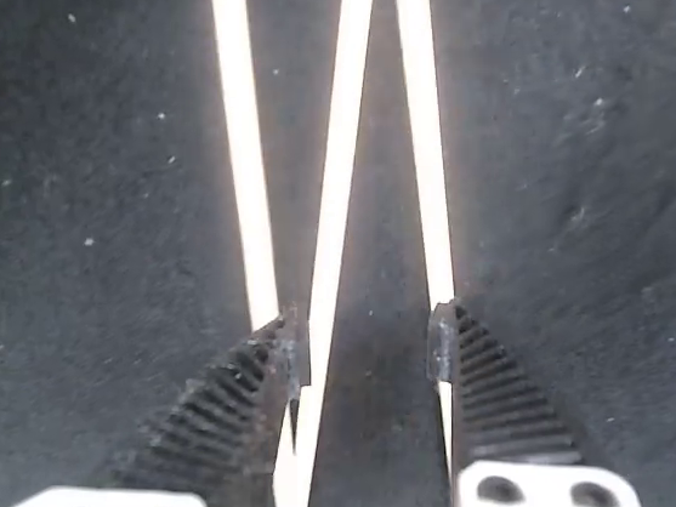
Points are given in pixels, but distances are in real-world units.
| the spot at pixel (670,28) to the spot at pixel (471,354) straight line | 8.6 cm |
| the spot at pixel (323,364) ↔ the spot at pixel (37,335) distance | 7.6 cm |
| distance camera to the spot at pixel (323,364) | 15.5 cm |
